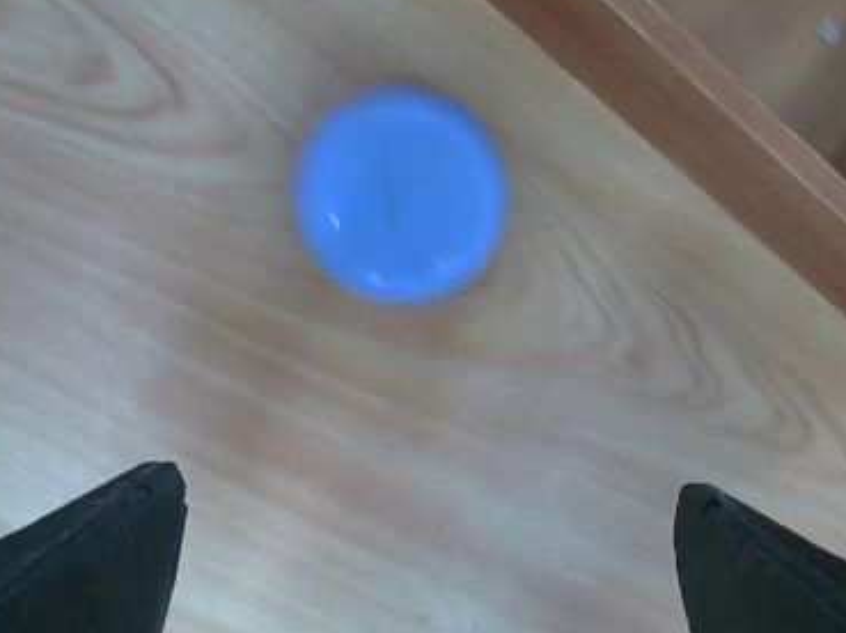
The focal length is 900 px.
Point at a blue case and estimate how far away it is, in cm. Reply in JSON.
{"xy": [397, 193], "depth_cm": 20.0}
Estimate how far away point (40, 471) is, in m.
0.219
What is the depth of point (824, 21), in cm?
22.2
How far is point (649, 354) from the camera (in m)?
0.236
